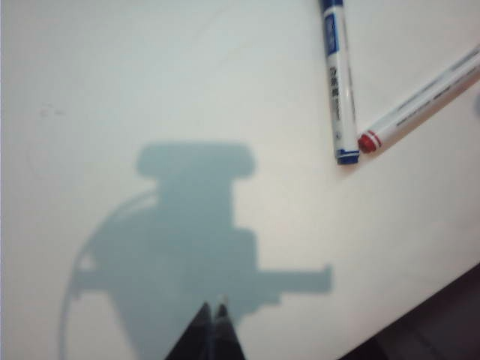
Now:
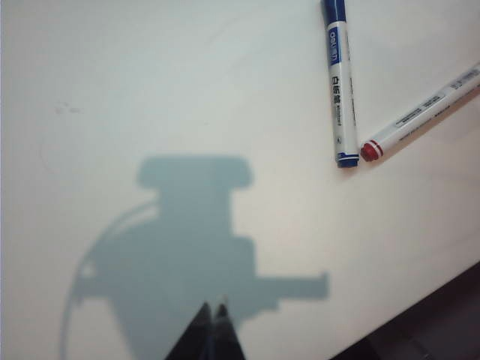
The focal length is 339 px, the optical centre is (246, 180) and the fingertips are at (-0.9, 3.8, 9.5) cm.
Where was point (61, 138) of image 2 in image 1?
[49, 138]
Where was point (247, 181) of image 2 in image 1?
[249, 170]
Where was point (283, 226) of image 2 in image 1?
[284, 220]
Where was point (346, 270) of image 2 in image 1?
[350, 264]
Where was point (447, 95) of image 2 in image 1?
[445, 78]
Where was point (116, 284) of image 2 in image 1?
[115, 277]
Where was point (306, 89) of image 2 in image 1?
[302, 82]
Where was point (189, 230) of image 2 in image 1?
[189, 222]
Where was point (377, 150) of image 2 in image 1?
[375, 141]
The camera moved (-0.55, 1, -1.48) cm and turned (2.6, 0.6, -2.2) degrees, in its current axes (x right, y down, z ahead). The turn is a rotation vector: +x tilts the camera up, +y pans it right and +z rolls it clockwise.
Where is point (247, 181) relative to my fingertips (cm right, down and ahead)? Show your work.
Same point in image 1: (249, 170)
Lens distortion: small
Without the rotation = (249, 170) rotated by (-2.6, -0.6, 2.2) degrees = (246, 185)
Shift in y = 185 − 181 = 4 px, too small to triangulate
Estimated depth ≈ 27.4 cm
Right of the camera = (x − centre x) × depth / focal length = (247 − 246) × 27.4 / 339 = 0.1 cm
Down from the camera = (y − centre y) × depth / focal length = (181 − 180) × 27.4 / 339 = 0.1 cm
From the fingertips = (right, down, depth) − fingertips = (0.1, 0.1, 27.4) − (-0.9, 3.8, 9.5) = (1.0, -3.7, 17.9) cm
Between the fingers? no
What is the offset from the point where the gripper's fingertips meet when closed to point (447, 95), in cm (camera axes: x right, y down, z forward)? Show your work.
Same point in image 1: (445, 78)
Lens distortion: small
Without the rotation = (445, 78) rotated by (-2.6, -0.6, 2.2) degrees = (441, 103)
Shift in y = 103 − 95 = 8 px, too small to triangulate
Estimated depth ≈ 25.8 cm
Right of the camera ≈ 15.1 cm
Down from the camera ≈ -6.4 cm
From the fingertips = (right, down, depth) − fingertips = (15.1, -6.4, 25.8) − (-0.9, 3.8, 9.5) = (16.0, -10.2, 16.3) cm
Between the fingers? no
